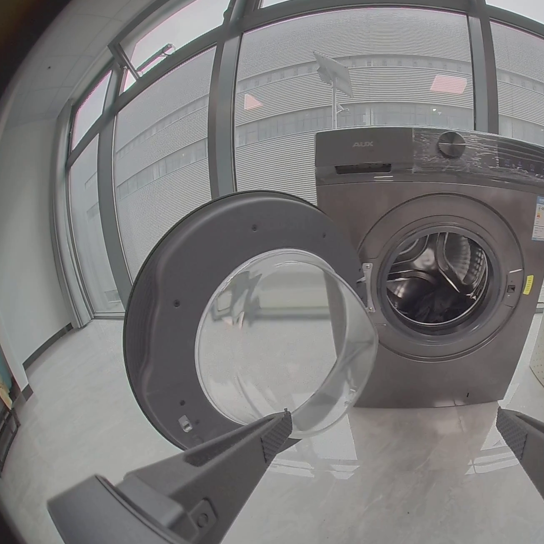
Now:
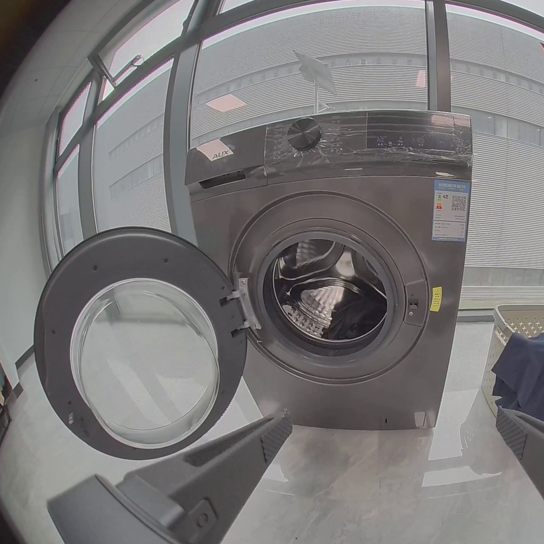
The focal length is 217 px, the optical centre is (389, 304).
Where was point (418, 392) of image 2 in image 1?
[500, 365]
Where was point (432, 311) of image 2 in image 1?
[524, 294]
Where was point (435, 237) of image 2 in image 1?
[534, 237]
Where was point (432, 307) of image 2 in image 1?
[525, 291]
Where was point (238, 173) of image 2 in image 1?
[383, 165]
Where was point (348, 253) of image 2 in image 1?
[430, 248]
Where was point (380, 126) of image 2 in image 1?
[506, 150]
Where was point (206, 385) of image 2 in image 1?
[330, 366]
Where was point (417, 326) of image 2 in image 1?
[510, 307]
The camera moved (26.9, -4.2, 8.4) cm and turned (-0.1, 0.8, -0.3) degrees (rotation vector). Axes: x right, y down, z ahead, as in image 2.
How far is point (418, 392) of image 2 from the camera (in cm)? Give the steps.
Match in image 1: (500, 365)
Lens distortion: too large to triangulate
Estimated depth ≈ 56.2 cm
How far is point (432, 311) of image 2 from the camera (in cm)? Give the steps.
Match in image 1: (524, 294)
Lens distortion: too large to triangulate
Estimated depth ≈ 45.6 cm
